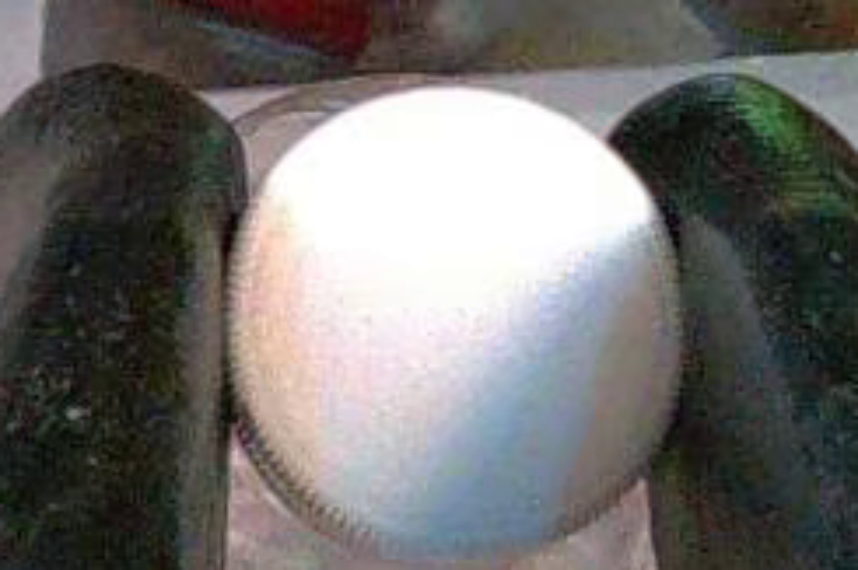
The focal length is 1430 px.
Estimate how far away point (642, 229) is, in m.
0.085
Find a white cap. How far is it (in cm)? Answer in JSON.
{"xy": [450, 267], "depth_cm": 8.4}
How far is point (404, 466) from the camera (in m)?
0.082
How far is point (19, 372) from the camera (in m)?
0.066
